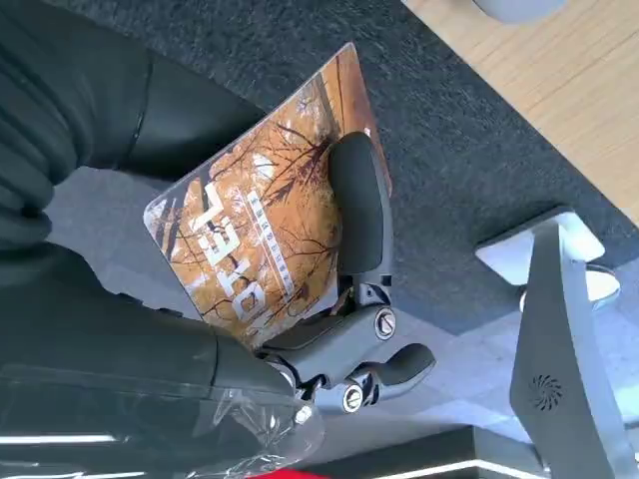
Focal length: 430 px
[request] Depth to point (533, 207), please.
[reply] approx. 1.32 m
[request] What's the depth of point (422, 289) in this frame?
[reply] approx. 1.73 m
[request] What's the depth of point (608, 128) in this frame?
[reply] approx. 0.20 m
